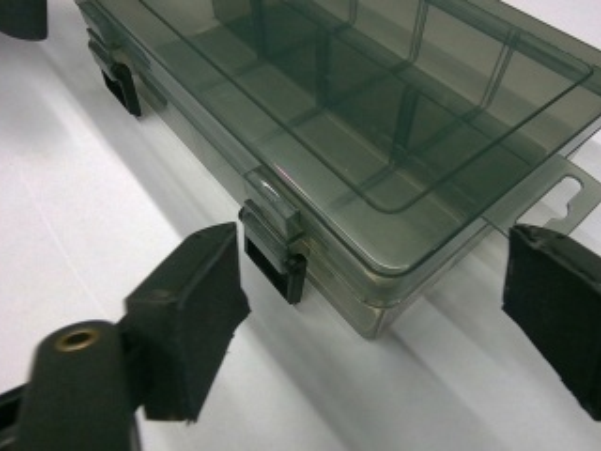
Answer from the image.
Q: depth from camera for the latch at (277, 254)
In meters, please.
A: In camera coordinates, the latch at (277, 254) has a depth of 0.119 m.
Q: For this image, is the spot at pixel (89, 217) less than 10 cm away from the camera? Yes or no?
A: No.
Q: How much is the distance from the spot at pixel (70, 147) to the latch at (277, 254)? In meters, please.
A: Between the spot at pixel (70, 147) and the latch at (277, 254), the distance is 0.121 m.
